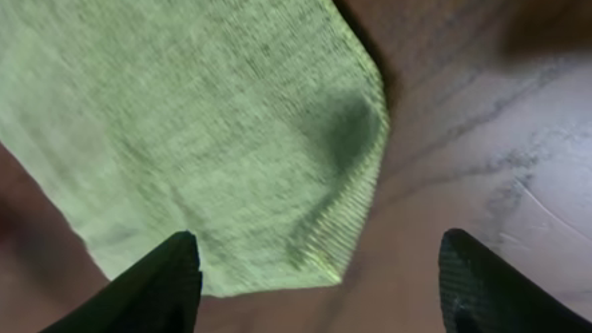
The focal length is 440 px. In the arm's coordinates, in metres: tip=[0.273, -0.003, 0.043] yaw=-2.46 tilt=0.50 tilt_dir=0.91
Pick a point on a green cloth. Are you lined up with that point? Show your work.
Green cloth: pixel (114, 7)
Going straight down, the gripper lands at: (400, 131)
Offset right in the picture ~ -0.124 m
Offset up in the picture ~ 0.021 m
Picture right, in the arm's axes = (cos(yaw), sin(yaw)) = (cos(-2.46), sin(-2.46)) = (-0.777, -0.630)
Picture up, in the arm's axes = (-sin(yaw), cos(yaw)) = (0.630, -0.777)
Move = offset right * picture right + offset up * picture up = -0.124 * (-0.777, -0.630) + 0.021 * (0.630, -0.777) = (0.110, 0.062) m
New position = tip + move = (0.273, -0.003) + (0.110, 0.062) = (0.383, 0.059) m
Length of the move = sqrt(0.110**2 + 0.062**2) = 0.126 m
Lined up (within 0.02 m)? 0.126 >= 0.02, so no
